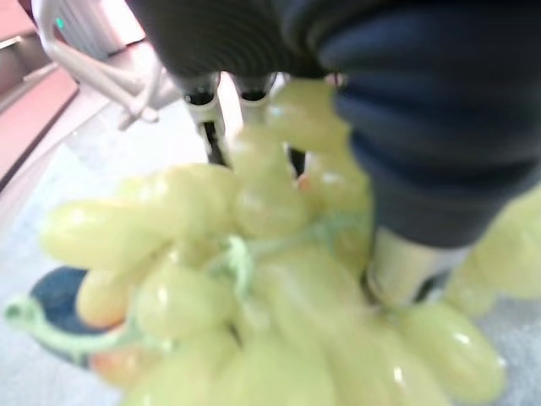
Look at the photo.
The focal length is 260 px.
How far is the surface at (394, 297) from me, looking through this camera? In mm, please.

79 mm

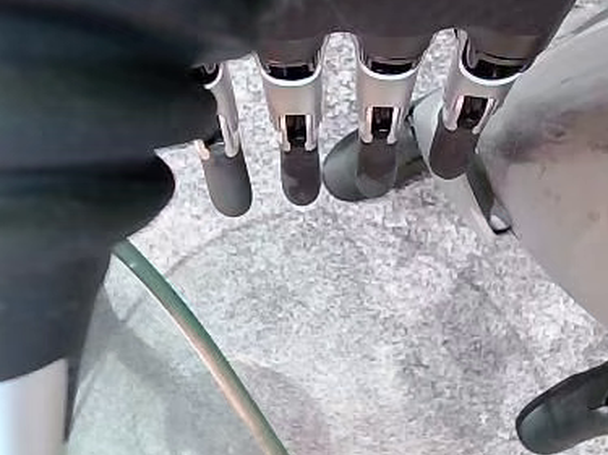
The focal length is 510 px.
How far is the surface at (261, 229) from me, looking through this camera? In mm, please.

587 mm

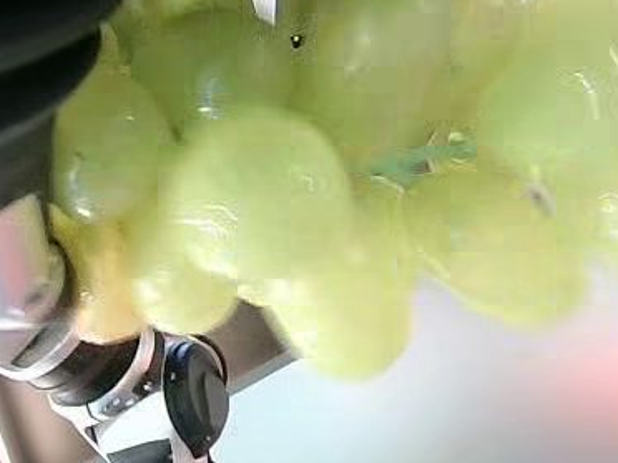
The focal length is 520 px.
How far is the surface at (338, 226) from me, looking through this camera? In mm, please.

89 mm

